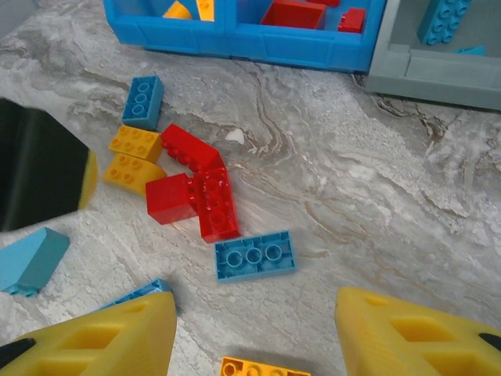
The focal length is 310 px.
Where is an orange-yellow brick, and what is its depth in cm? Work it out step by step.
Position in the image: (142, 144)
Endpoints: (115, 136), (161, 149)
Size in pixels = √((161 - 115)² + (149 - 136)²) = 48 px
Physical size ≈ 5.2 cm
Distance = focal length · physical size / size in pixels = 310 · 5.2 / 48 = 33.6 cm
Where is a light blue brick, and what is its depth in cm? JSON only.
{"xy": [30, 260], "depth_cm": 26.1}
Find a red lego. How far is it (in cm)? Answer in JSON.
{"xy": [183, 146], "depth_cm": 29.2}
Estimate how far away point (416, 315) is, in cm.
7.1
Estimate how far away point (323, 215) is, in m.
0.275
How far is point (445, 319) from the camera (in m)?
0.069
